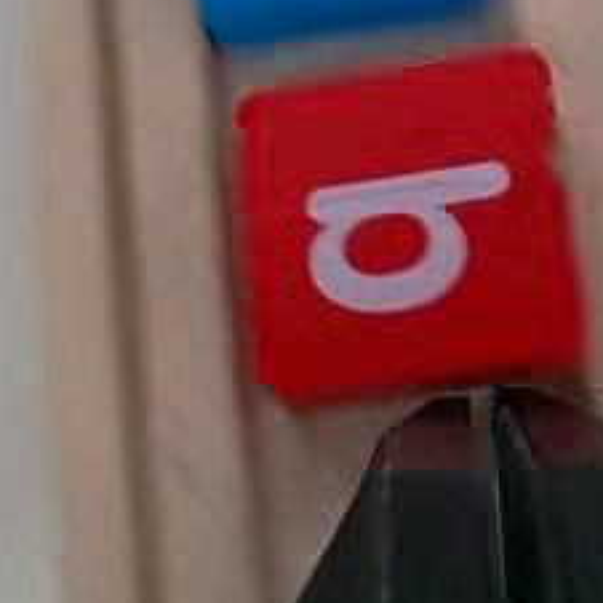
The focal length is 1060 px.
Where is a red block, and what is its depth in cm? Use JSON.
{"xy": [406, 209], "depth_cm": 9.6}
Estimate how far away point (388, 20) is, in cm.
10.6
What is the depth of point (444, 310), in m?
0.096
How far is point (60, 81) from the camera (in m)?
0.109
